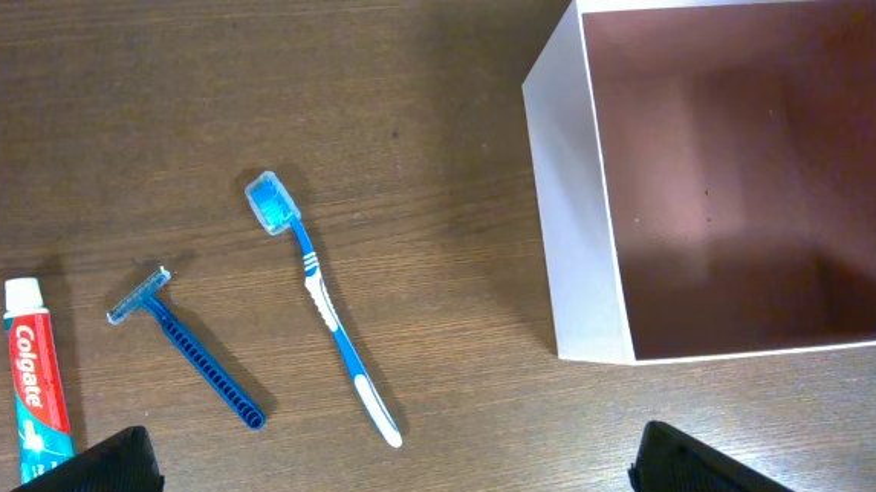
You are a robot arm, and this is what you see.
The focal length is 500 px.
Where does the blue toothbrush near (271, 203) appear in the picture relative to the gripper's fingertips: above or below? Above
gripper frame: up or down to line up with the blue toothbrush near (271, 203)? Down
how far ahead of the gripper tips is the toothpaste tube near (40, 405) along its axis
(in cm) Around 15.2 cm
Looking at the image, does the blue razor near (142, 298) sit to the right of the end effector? No
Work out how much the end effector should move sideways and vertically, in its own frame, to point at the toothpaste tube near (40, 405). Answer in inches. Left by 8.2 in, then down by 4.8 in
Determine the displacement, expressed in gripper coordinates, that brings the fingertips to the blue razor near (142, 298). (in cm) Left by 15.8 cm, then down by 7.4 cm, then forward by 19.4 cm
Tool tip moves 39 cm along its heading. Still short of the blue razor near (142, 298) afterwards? No
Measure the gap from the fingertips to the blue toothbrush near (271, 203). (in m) Around 0.243 m
